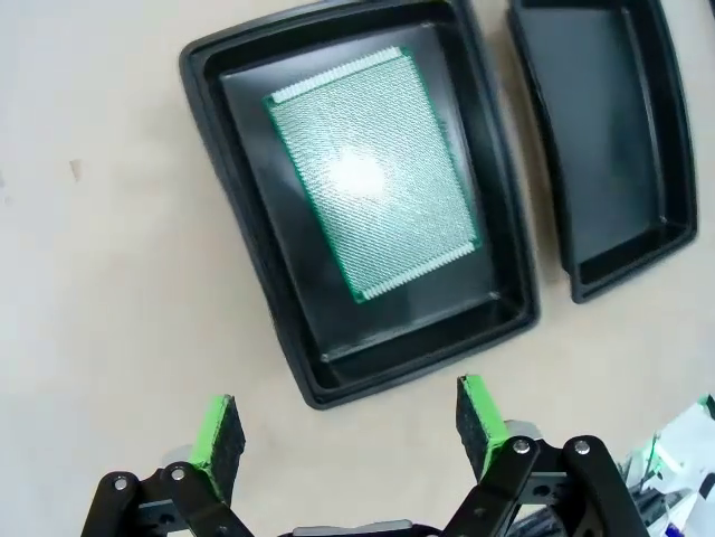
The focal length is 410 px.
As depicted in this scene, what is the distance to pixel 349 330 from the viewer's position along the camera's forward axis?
227 millimetres

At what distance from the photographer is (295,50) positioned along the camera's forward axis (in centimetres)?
17.8

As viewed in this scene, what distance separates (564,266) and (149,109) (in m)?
0.250

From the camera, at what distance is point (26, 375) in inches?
7.76

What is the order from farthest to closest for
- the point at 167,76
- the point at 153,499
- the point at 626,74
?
the point at 626,74
the point at 167,76
the point at 153,499

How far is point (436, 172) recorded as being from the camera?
21.1cm

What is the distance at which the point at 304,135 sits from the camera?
0.635 ft

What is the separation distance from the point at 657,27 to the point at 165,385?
399 millimetres

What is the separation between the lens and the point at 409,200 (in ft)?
0.699

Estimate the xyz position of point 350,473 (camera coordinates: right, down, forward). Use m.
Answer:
(-0.004, 0.140, 0.261)

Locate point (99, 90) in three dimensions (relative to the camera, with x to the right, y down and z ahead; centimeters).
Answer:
(-13.4, -9.6, 16.5)

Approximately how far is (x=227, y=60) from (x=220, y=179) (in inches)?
2.25

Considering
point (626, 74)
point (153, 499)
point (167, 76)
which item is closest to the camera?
point (153, 499)

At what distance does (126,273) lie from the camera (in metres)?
0.195

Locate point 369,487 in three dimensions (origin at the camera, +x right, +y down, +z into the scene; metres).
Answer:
(0.010, 0.156, 0.268)

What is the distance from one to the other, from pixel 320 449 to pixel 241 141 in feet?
0.636

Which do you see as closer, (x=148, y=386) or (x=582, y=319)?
(x=148, y=386)

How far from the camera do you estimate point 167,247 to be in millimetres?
196

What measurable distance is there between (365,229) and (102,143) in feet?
0.491

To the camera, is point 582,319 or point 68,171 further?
point 582,319

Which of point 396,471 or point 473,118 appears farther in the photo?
point 396,471

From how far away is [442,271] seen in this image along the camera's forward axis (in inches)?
8.95
